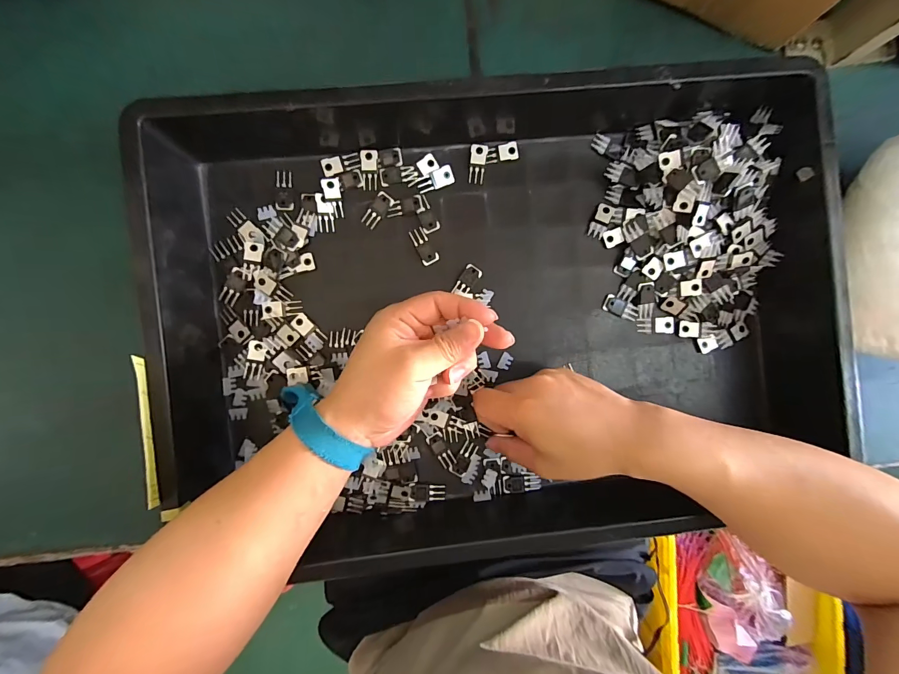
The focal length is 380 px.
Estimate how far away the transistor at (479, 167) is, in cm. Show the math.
Edge pixels: (480, 144), (475, 184)
Actual size: about 3.8 cm
Size in the image = sqrt((480 - 475)^2 + (184 - 144)^2) = 40 px
Depth = focal length * actual size / size in the image = 380 * 3.8 / 40 = 36.1 cm
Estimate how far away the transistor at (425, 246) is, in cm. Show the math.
Edge pixels: (415, 228), (432, 264)
Actual size: about 3.7 cm
Size in the image = sqrt((432 - 415)^2 + (264 - 228)^2) = 40 px
Depth = focal length * actual size / size in the image = 380 * 3.7 / 40 = 35.1 cm
